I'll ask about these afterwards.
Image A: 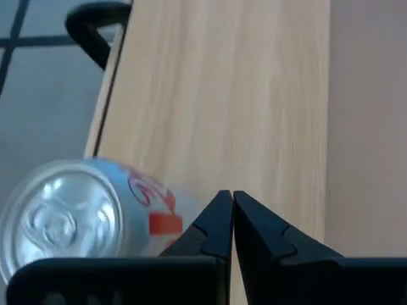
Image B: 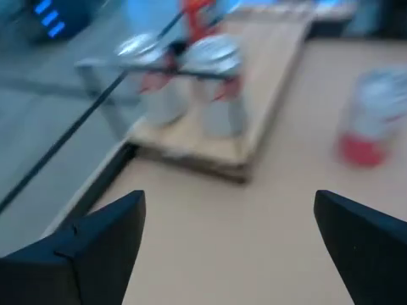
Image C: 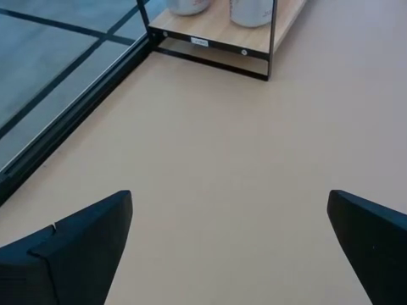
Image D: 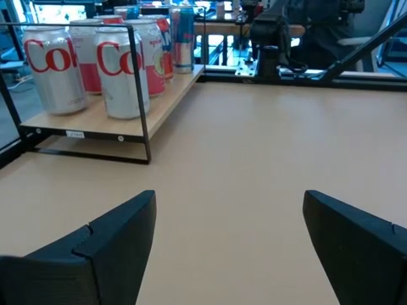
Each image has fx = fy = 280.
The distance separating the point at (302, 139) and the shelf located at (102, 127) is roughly 32 cm.
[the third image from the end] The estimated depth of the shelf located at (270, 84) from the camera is 46 cm.
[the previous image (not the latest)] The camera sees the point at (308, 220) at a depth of 28 cm.
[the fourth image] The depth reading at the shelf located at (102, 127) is 39 cm.
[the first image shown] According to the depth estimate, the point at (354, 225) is 23 cm from the camera.
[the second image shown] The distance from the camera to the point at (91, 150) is 164 cm.
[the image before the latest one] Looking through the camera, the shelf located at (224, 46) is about 38 cm away.
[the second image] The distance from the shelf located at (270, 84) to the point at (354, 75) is 16 cm.
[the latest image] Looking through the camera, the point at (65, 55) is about 39 cm away.
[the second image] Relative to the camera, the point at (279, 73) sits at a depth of 48 cm.
